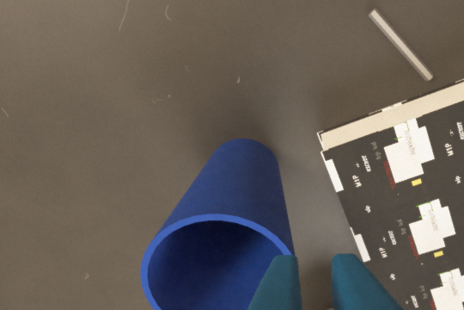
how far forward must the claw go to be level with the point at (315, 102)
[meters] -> 0.159
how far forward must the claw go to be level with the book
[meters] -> 0.126
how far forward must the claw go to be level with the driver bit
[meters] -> 0.151
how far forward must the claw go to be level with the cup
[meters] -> 0.110
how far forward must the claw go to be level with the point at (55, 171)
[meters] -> 0.167
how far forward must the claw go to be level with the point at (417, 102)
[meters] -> 0.150
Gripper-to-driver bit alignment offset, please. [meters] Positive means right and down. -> (+0.063, -0.048)
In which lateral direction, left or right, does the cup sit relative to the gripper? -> left
